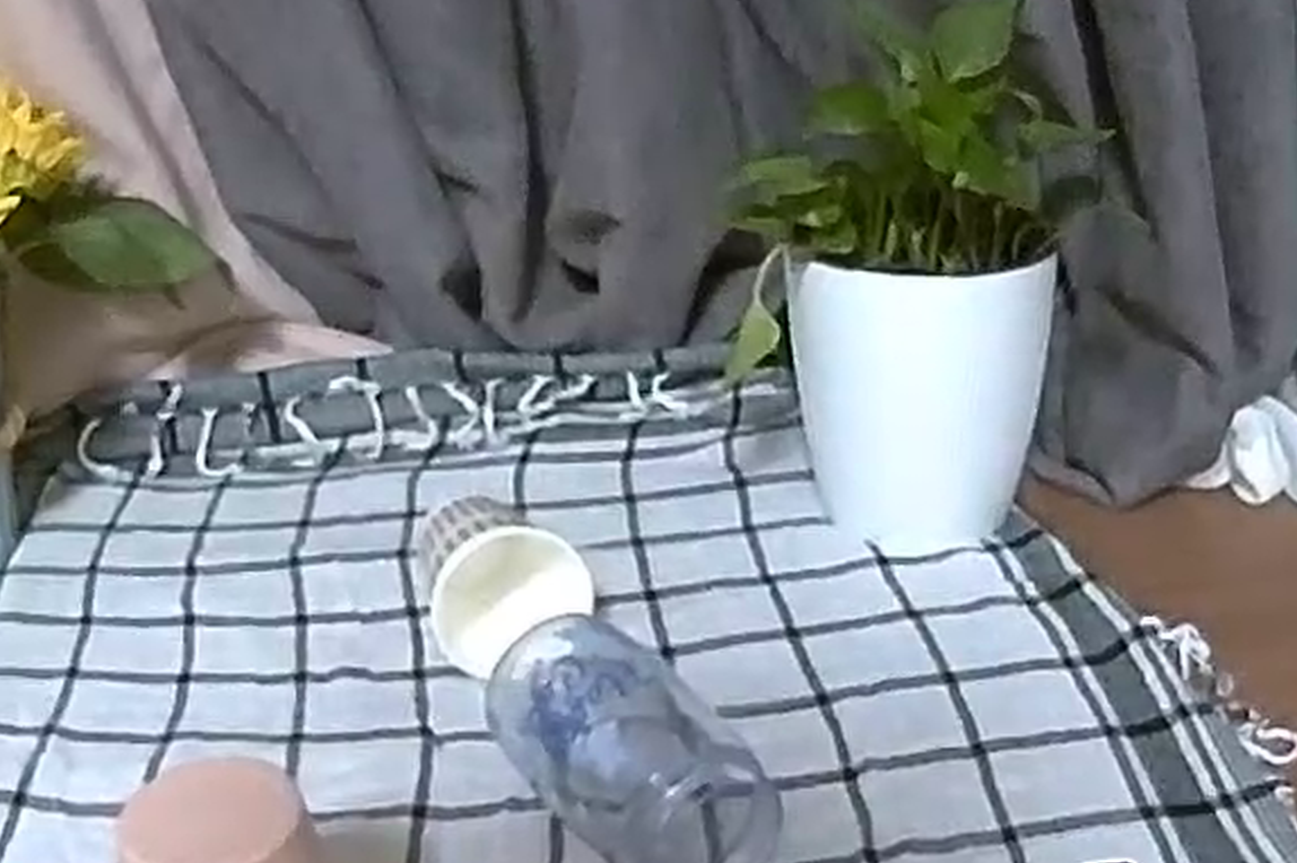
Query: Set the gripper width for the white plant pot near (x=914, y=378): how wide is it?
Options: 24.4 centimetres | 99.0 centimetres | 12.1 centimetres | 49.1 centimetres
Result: 12.1 centimetres
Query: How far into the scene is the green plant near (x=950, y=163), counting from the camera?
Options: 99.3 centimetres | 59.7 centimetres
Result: 59.7 centimetres
